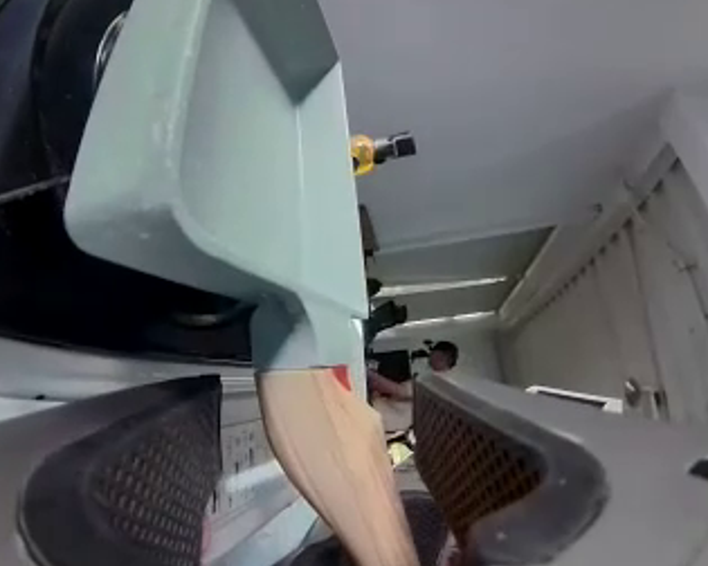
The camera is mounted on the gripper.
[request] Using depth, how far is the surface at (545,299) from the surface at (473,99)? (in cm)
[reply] 340 cm
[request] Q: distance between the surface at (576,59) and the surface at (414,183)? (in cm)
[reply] 98 cm
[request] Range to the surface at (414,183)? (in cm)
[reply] 177 cm
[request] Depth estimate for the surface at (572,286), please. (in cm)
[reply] 334 cm
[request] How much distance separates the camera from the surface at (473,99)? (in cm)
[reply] 124 cm
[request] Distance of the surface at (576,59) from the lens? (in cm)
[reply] 104 cm
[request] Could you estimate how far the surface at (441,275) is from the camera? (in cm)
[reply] 372 cm
